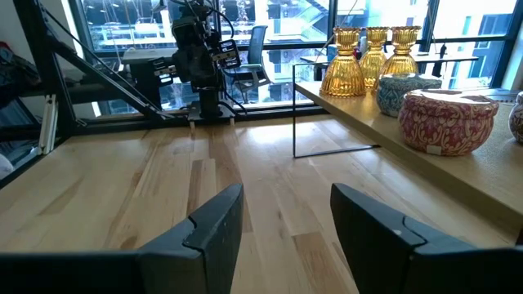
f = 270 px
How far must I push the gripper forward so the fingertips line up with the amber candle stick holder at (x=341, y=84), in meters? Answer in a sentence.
Moving straight along its axis, the tool tip reaches the level of the amber candle stick holder at (x=341, y=84) after 0.290 m.

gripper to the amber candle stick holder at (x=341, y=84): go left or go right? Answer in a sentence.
Measured against the claw, the amber candle stick holder at (x=341, y=84) lies right.

